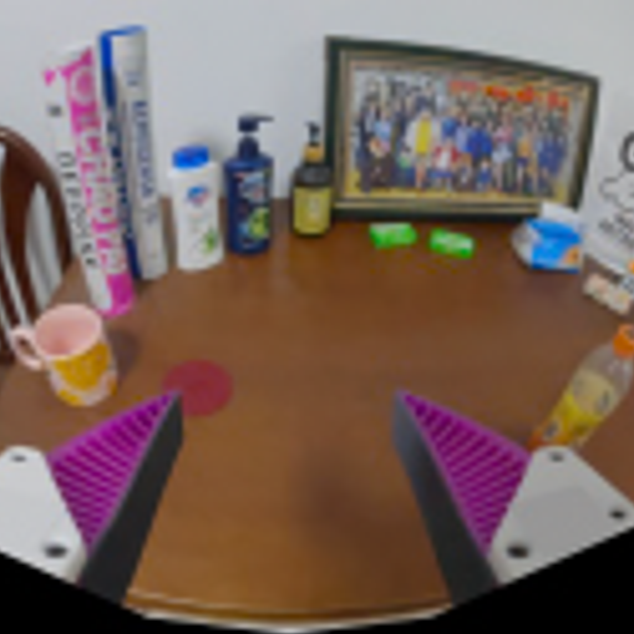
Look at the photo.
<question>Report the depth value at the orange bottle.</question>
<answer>~0.373 m.</answer>
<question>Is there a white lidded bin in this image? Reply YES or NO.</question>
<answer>NO.</answer>
